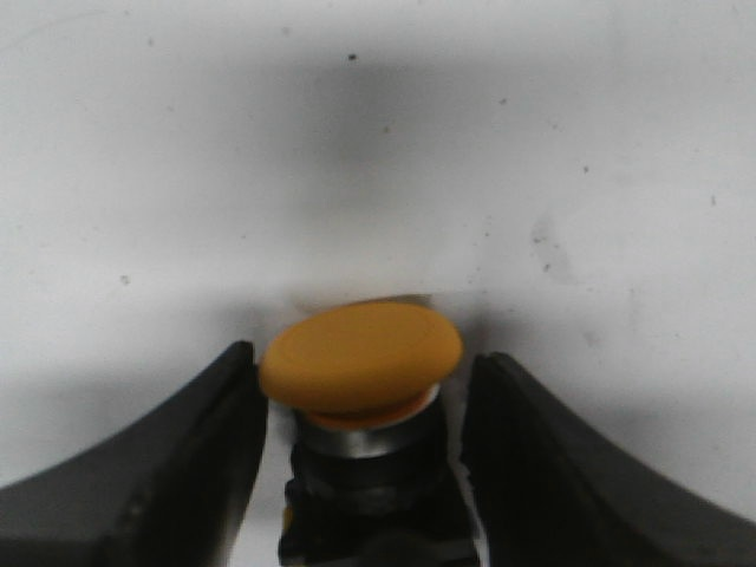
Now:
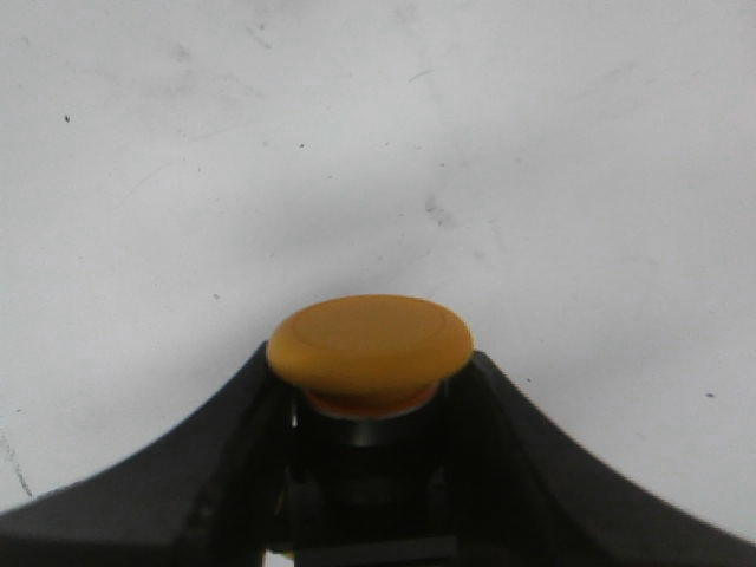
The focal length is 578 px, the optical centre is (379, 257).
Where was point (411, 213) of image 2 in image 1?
[506, 236]
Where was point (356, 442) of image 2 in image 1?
moved
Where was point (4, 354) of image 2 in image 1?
out of view
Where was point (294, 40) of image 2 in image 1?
out of view
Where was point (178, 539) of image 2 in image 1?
on the gripper
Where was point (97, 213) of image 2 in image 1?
out of view
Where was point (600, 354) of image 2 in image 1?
hidden
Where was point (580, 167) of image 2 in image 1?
out of view
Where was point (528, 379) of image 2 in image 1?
hidden
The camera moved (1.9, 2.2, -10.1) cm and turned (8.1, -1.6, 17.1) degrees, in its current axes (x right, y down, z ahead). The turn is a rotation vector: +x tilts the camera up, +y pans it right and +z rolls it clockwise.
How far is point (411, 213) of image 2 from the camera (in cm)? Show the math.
In image 1: (506, 236)
Lens distortion: small
With the camera's turn undone = (506, 236) rotated by (-8.1, 1.6, -17.1) degrees = (523, 278)
Disparity in x = 523 - 411 = 112 px
Pixels from centre = 523 - 379 = 144 px
Depth = (focal length * move right - pixels from centre * move ahead) / disparity = (578 * 1.9 - 144 * (-10.1)) / 112 = (1098.2 - (-1454.4)) / 112 = 2552.6 / 112 = 22.8 cm
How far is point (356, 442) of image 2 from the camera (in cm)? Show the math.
In image 1: it moved, so can't triangulate
Depth by eye ≈ 10.3 cm
